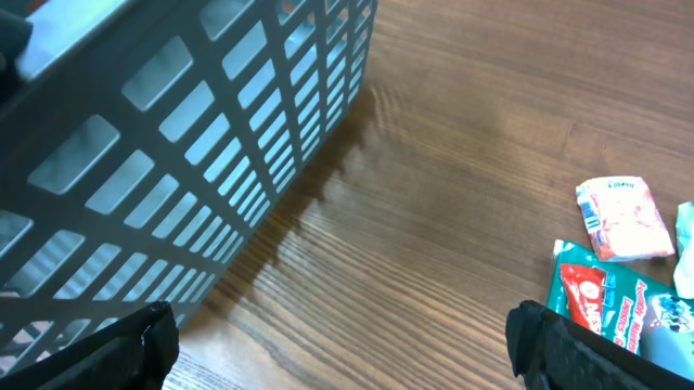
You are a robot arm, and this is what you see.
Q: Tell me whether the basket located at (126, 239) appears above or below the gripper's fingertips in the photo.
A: above
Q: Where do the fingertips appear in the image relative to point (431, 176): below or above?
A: below
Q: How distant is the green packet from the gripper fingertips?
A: approx. 322 millimetres
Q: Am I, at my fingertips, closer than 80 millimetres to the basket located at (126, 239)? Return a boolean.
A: false
